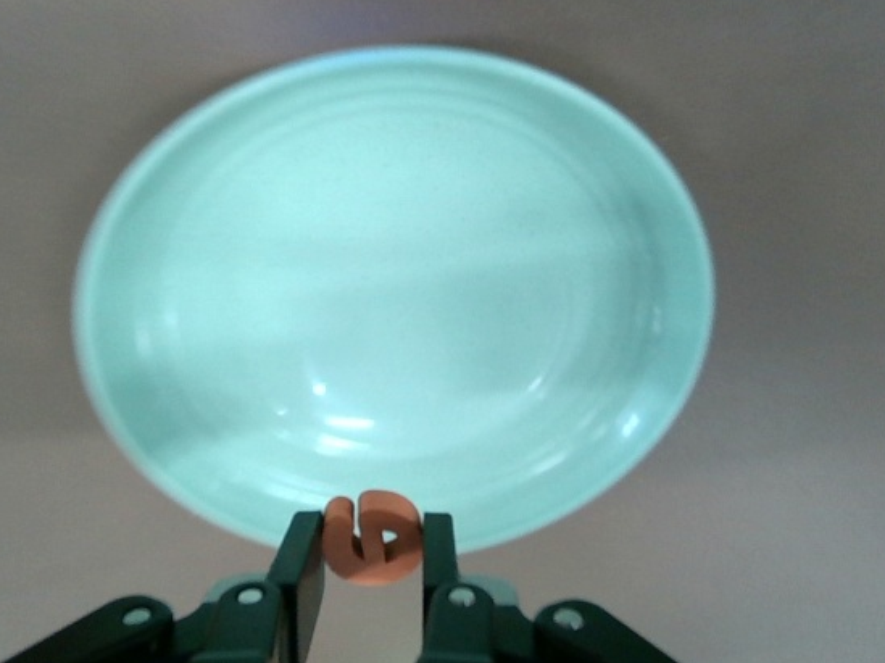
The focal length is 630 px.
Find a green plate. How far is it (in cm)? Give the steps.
Position in the image: (382, 257)
Opposite edges: (77, 285), (713, 311)
Span in pixels = sqrt((713 - 77)^2 + (311 - 285)^2) = 637 px
Real span: about 18.8 cm
Depth = focal length * real span / span in pixels = 630 * 18.8 / 637 = 18.6 cm
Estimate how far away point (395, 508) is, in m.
0.15
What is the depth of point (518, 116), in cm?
17.1
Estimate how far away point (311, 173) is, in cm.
18.1
